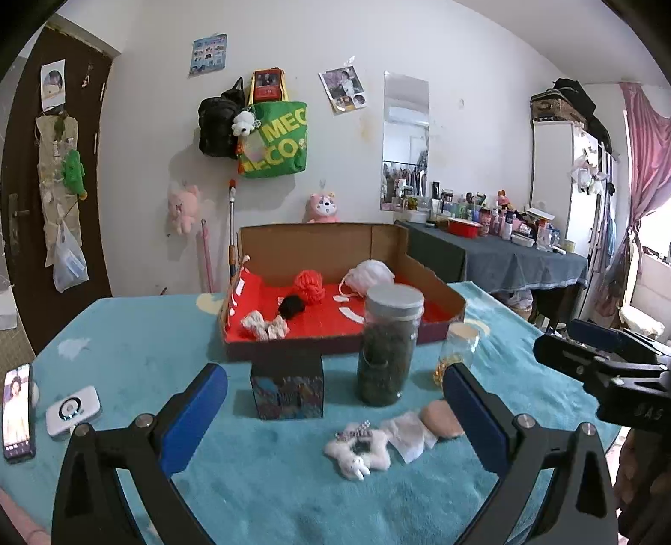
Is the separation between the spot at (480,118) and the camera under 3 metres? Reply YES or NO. YES
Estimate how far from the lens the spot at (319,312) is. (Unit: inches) Estimated at 18.1 inches.
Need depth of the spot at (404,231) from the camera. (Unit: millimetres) The depth is 563 millimetres.
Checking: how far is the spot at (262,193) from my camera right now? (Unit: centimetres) That's 131.0 centimetres.
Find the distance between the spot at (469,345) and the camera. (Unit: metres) 0.258 metres from the camera.
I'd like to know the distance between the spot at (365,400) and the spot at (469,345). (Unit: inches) 5.2 inches or so.
